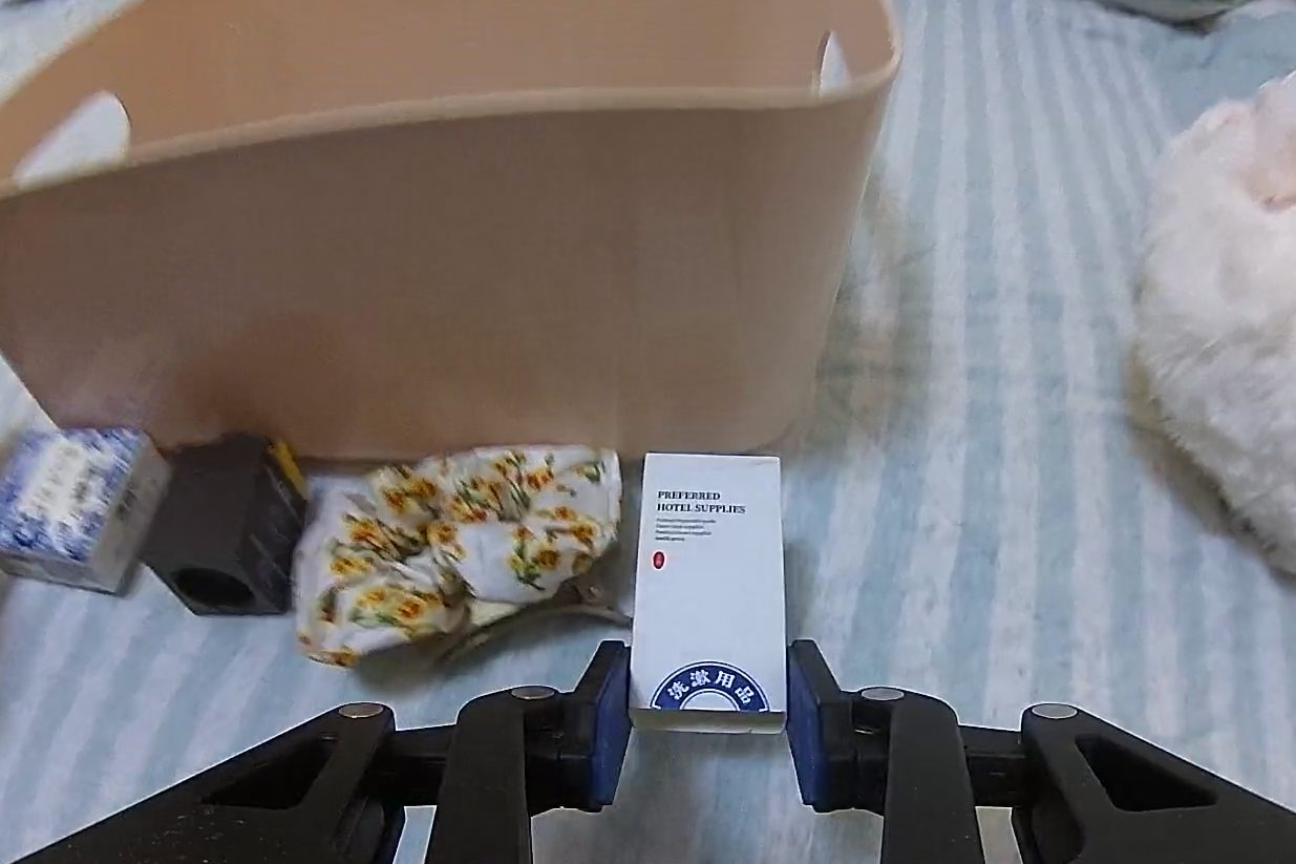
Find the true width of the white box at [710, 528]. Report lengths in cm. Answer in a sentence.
Measured across, the white box at [710, 528] comes to 2.6 cm.
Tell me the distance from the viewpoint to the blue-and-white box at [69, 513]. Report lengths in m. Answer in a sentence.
The blue-and-white box at [69, 513] is at a depth of 0.174 m.
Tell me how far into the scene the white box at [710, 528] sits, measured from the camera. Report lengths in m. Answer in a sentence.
In this image, the depth of the white box at [710, 528] is roughly 0.146 m.
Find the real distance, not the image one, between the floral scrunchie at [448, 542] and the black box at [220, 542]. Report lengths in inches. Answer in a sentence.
distance from the floral scrunchie at [448, 542] to the black box at [220, 542] is roughly 2.4 in
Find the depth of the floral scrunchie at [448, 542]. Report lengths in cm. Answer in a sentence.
The range from the camera to the floral scrunchie at [448, 542] is 17.8 cm.
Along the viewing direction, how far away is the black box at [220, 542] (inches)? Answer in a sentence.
The estimated depth of the black box at [220, 542] from the camera is 6.6 in.
